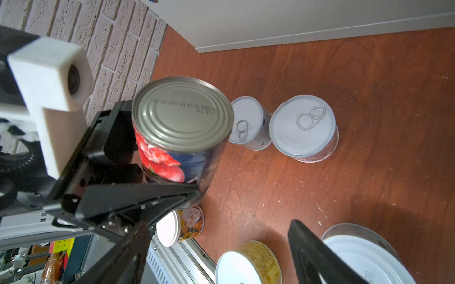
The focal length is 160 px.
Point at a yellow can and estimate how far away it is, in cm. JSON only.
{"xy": [248, 265], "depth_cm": 20.4}
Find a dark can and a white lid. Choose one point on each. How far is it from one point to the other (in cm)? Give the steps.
Dark can: at (182, 114), depth ≈ 11.2 cm
White lid: at (299, 143), depth ≈ 19.6 cm
Offset in the image plane ≈ 12.6 cm
Depth offset = 19.6 − 11.2 = 8.4 cm
Total distance = √(offset in the image plane² + depth offset²) = √(12.6² + 8.4²) = 15.1 cm
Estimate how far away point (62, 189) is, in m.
0.113
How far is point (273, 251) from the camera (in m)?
0.245
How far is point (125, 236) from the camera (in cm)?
7.8
